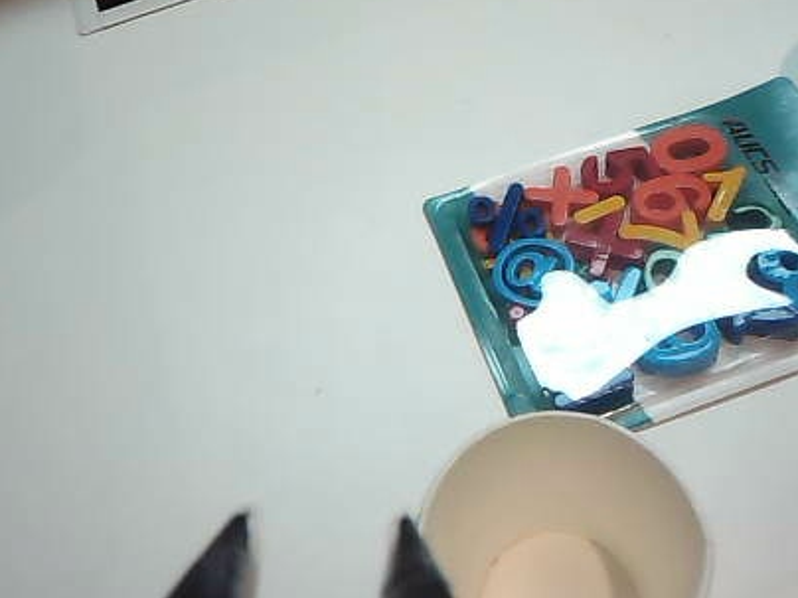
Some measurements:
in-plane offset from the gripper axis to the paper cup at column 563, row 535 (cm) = 6 to the right / 17 down
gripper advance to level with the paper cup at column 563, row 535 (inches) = 6
